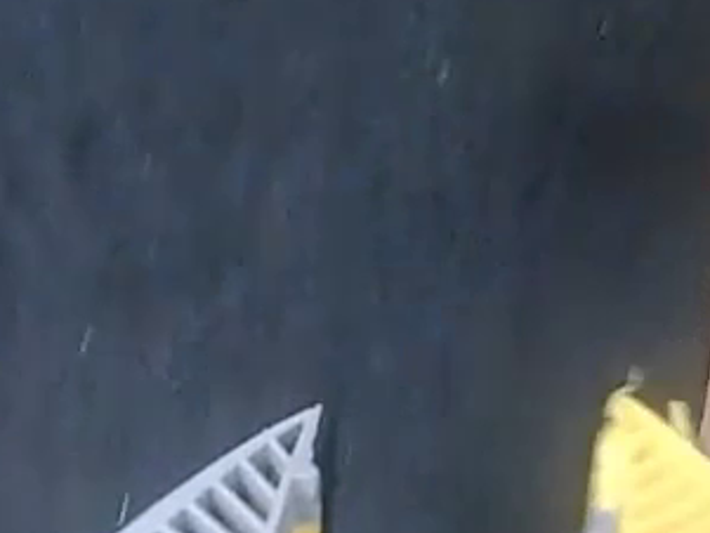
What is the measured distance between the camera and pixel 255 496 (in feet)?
0.380

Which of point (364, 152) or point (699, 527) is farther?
point (364, 152)

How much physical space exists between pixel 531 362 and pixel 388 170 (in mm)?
42

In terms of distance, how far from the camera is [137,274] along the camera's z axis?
185 mm

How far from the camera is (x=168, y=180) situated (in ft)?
0.590

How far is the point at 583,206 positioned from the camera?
177 millimetres

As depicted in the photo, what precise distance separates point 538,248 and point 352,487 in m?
0.055

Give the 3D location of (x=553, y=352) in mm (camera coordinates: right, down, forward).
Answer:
(34, 15, 184)

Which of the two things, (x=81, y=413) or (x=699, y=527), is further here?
(x=81, y=413)

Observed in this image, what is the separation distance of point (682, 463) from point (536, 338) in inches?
2.75

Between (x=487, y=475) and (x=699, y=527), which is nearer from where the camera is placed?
(x=699, y=527)

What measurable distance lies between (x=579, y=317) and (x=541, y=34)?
48 millimetres

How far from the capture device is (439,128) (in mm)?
175

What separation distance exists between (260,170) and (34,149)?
36mm

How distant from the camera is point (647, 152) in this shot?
0.570 feet

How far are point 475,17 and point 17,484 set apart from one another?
4.50 inches

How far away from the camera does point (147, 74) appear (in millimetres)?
175

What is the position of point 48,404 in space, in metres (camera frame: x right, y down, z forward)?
(-0.053, 0.024, 0.192)

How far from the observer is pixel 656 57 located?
17.0 centimetres

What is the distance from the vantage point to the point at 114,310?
0.186m

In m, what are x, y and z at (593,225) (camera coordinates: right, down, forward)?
(0.040, -0.007, 0.177)
